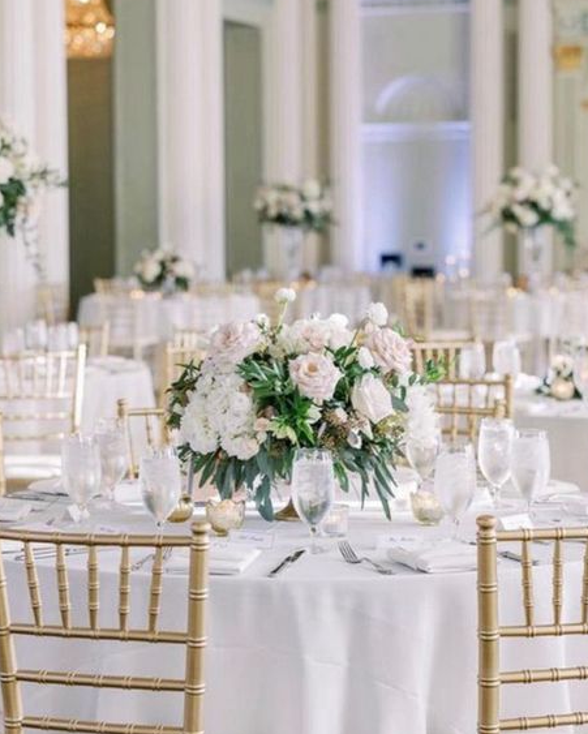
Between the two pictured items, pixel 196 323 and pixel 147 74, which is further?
pixel 147 74

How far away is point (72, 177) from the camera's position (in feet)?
56.6

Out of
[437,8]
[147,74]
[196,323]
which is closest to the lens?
[196,323]

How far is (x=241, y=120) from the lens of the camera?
18.0 meters

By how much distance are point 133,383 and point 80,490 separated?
4488 mm

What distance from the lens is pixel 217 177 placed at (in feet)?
51.1

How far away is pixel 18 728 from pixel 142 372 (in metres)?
5.31

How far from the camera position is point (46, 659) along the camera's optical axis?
11.9 ft

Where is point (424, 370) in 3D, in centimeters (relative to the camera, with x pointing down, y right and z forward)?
(1, 32, 433)

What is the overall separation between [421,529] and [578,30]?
14.7 metres

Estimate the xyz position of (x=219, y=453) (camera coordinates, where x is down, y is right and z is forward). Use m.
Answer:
(0.19, -0.16, 3.94)

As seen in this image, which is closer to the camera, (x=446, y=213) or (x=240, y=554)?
(x=240, y=554)

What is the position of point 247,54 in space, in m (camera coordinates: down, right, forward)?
(-3.15, -0.47, 17.74)

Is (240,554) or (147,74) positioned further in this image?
(147,74)

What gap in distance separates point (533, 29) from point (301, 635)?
15083 millimetres

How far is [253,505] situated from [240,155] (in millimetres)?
13886

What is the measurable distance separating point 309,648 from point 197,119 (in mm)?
12068

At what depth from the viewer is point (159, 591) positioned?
3.24m

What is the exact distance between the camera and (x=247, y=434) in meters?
3.86

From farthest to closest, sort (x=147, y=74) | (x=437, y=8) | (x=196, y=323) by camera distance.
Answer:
1. (x=437, y=8)
2. (x=147, y=74)
3. (x=196, y=323)

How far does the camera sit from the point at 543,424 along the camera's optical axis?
21.8 feet

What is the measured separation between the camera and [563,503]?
4260 mm

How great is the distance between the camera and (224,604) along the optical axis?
349cm
